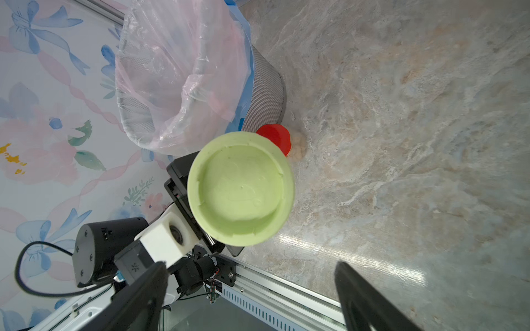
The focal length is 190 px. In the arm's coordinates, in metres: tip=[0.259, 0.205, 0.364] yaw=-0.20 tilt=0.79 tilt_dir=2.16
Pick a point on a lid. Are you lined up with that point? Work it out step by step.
Lid: at (240, 194)
Going straight down, the gripper lands at: (353, 201)
Offset right in the image ≈ -0.033 m
Offset up in the image ≈ 0.033 m
Image right, in the arm's axes = (cos(yaw), sin(yaw)) = (cos(-0.20), sin(-0.20)) = (0.980, -0.199)
Image up, in the arm's axes = (-sin(yaw), cos(yaw)) = (0.199, 0.980)
Move = offset right × image right + offset up × image up = -0.033 × (0.980, -0.199) + 0.033 × (0.199, 0.980) = (-0.026, 0.039) m
Target = tip + move = (0.259, 0.205) + (-0.026, 0.039) = (0.233, 0.244) m
Distance to move = √((-0.026)² + 0.039²) = 0.047 m
Lined up (within 0.02 m)? 0.047 ≥ 0.02, so no
